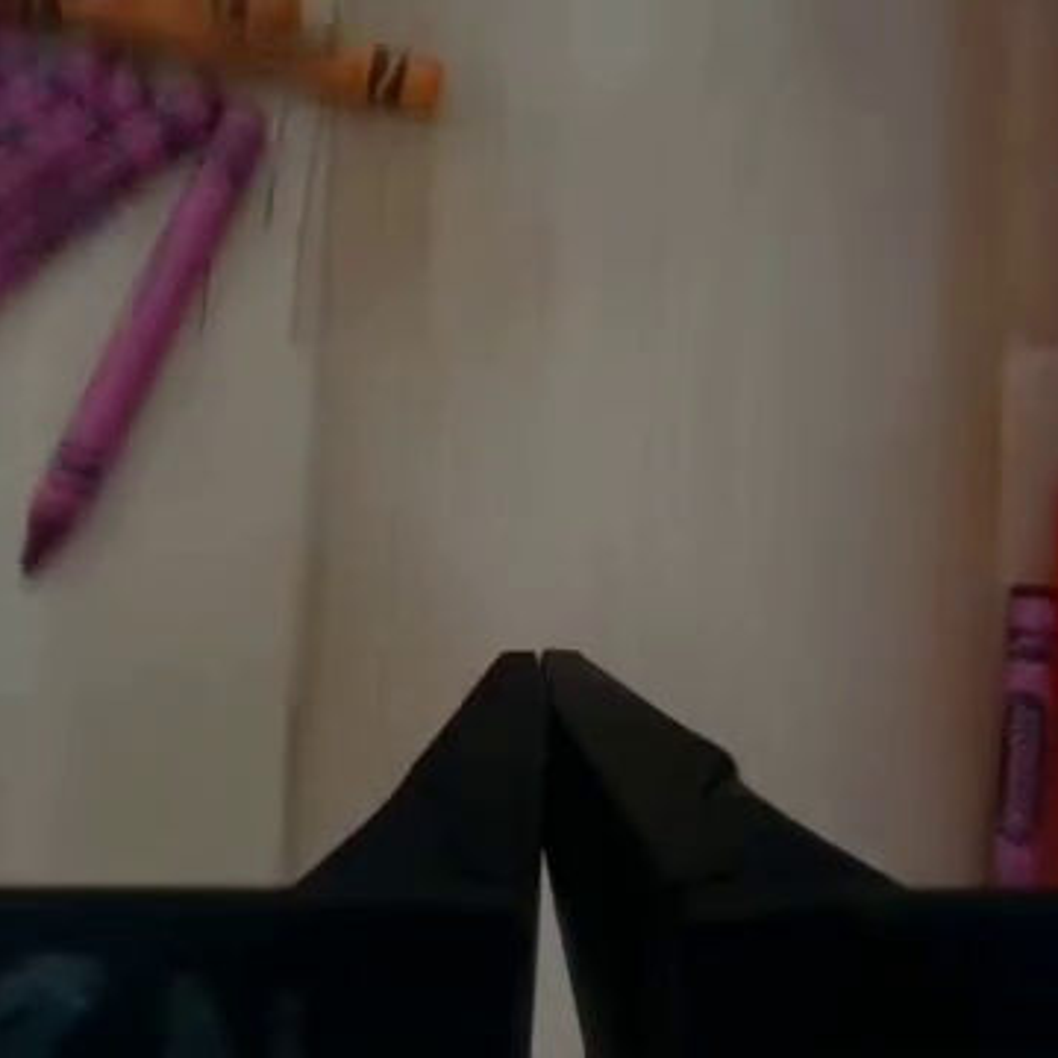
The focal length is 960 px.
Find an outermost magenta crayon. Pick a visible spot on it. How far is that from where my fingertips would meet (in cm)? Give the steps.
Where the fingertips would meet: pixel (556, 704), depth ≈ 11.0 cm
Outermost magenta crayon: pixel (204, 216), depth ≈ 17.0 cm
Ahead = object depth - fingertip depth = 17.0 - 11.0 = 6.0 cm
Right of the fingertips ≈ -5.7 cm
Down from the fingertips ≈ -7.7 cm
Straight-line distance = √(ahead² + right² + down²) = √(6.0² + (-5.7)² + (-7.7)²) = 11.3 cm
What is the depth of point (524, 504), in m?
0.18
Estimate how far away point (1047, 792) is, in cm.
18.4
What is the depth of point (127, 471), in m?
0.17
